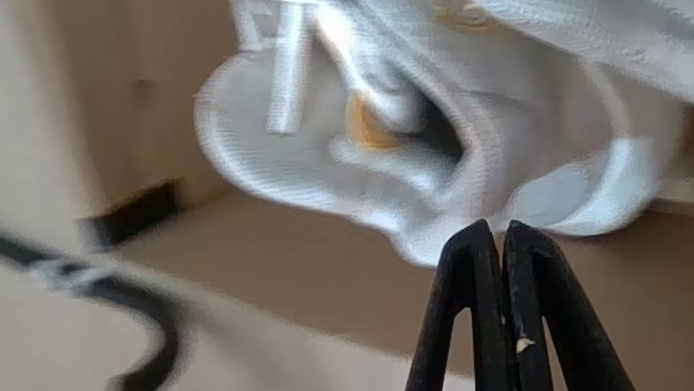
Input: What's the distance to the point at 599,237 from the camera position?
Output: Maybe 266 millimetres.
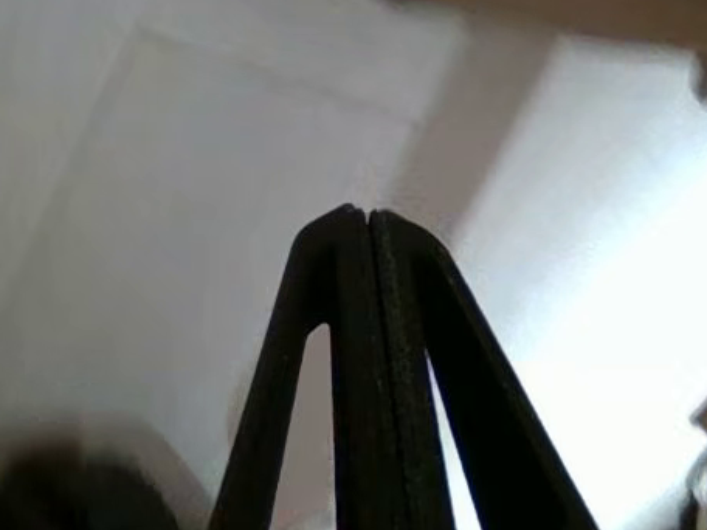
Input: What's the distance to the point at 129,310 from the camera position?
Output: Maybe 518 millimetres.
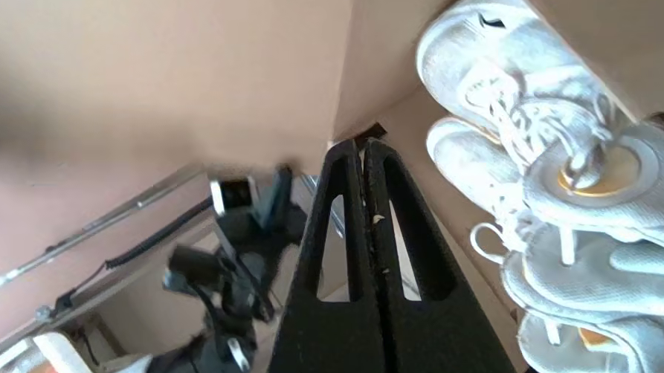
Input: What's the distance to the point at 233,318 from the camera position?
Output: Maybe 603 millimetres.
